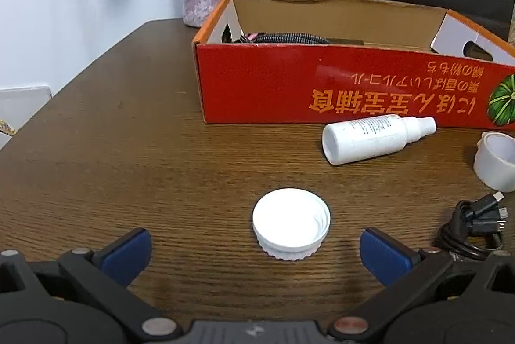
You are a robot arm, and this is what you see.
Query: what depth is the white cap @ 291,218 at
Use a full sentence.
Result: In camera coordinates, the white cap @ 291,218 has a depth of 16.6 cm.
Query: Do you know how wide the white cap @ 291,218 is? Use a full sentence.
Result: A gripper closing on the white cap @ 291,218 needs an opening of about 4.0 cm.
